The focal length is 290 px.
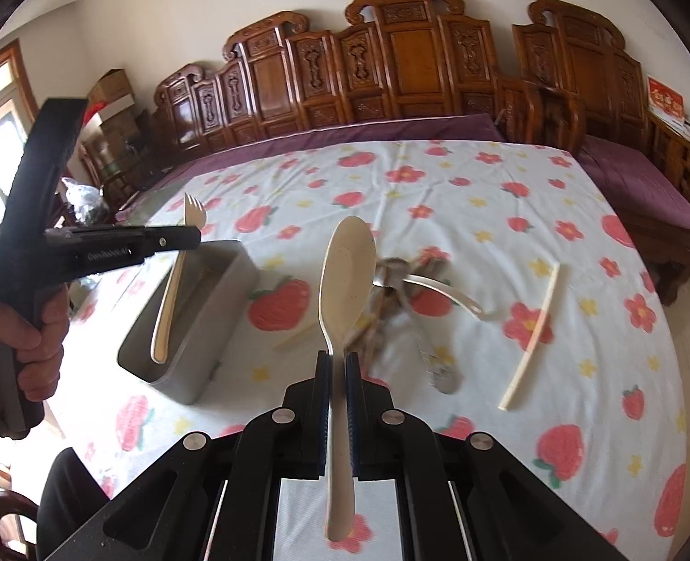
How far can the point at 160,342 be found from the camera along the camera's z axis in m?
0.188

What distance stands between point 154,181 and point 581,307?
2.052m

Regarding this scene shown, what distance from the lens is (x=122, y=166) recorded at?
136.7cm

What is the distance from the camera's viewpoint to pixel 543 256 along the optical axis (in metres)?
0.281

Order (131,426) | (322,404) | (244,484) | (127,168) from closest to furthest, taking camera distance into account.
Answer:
(244,484) < (322,404) < (131,426) < (127,168)

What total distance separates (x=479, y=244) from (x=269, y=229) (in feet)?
1.024

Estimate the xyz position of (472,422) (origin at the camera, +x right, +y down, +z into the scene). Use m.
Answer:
(0.102, 0.111, 0.189)

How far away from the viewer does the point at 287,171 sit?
59.8 centimetres

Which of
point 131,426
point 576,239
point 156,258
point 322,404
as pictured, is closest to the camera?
point 322,404

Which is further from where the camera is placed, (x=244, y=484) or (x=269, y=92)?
(x=269, y=92)

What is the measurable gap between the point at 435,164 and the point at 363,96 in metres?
0.846

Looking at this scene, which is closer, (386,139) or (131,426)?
(131,426)

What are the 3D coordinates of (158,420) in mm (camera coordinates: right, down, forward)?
(-212, 157, 243)

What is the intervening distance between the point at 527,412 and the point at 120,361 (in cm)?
42.7

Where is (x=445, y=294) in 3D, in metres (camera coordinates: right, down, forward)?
(0.095, 0.013, 0.257)

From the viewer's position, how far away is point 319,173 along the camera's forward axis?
0.548 meters

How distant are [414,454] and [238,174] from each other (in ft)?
2.514

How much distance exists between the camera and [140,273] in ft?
1.559

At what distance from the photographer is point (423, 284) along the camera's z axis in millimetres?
269

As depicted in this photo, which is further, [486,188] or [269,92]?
[269,92]

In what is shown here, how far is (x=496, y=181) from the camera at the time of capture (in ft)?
1.337

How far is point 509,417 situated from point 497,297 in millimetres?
125

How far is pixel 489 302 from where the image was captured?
0.261m
